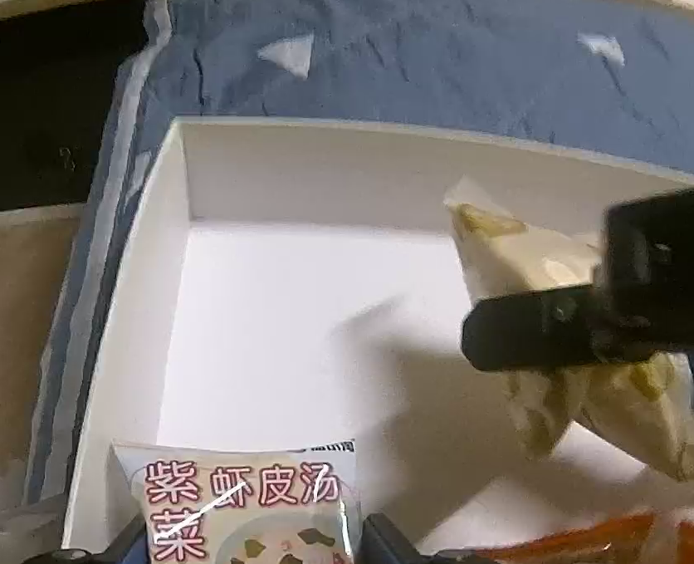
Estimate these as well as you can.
Prompt: Point to a white box, then give the depth in centimeters.
Response: column 181, row 243, 23 centimetres

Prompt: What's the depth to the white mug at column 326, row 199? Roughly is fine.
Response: Not in view

Prompt: between pixel column 631, row 462 and pixel column 74, row 13 which is further from camera
Response: Pixel column 74, row 13

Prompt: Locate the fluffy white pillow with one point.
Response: Not found

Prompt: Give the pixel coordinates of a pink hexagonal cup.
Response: No pink hexagonal cup visible

